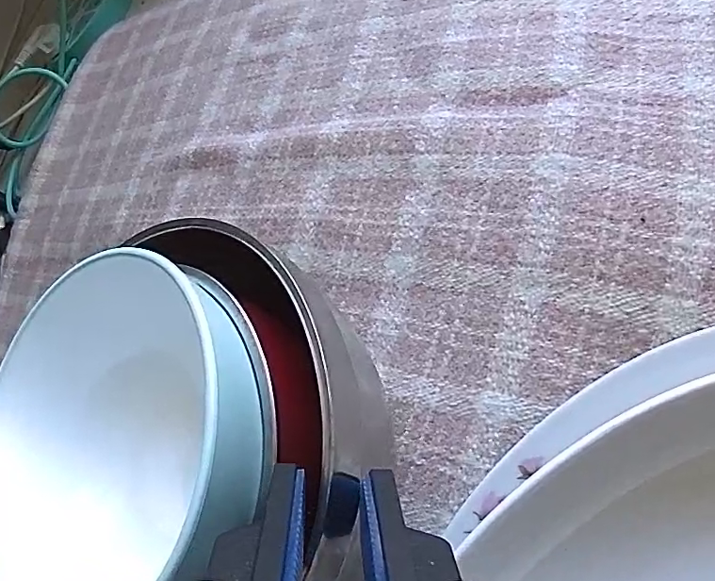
**Question:** How far from point (523, 247) is point (357, 188)? Answer in millimeters. Tell me briefly.
**Answer:** It comes to 74 millimeters.

**Question:** Based on this photo, what's the distance between point (446, 361) and point (240, 200)? Answer in millimeters. Tell me briefly.
**Answer:** Straight line: 132 millimeters.

**Question:** depth of point (240, 200)
Answer in millimeters. Tell me briefly.
**Answer:** Somewhere near 266 millimeters.

